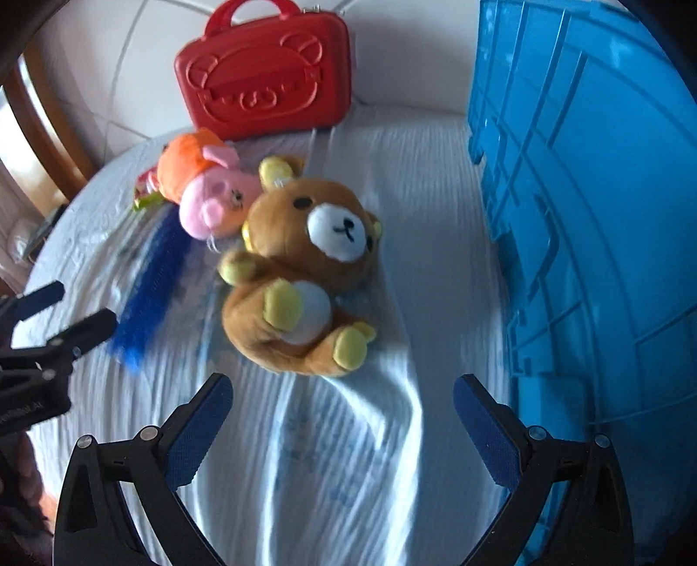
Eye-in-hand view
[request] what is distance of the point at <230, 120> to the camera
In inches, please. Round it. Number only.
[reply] 14
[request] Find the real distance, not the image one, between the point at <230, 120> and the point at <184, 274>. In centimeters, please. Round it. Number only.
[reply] 28
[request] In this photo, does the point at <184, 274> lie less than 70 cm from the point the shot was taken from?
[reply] Yes
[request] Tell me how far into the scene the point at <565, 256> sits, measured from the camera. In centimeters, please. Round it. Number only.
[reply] 10
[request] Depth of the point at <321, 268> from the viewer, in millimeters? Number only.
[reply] 197
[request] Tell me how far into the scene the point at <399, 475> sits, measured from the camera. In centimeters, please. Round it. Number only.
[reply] 19
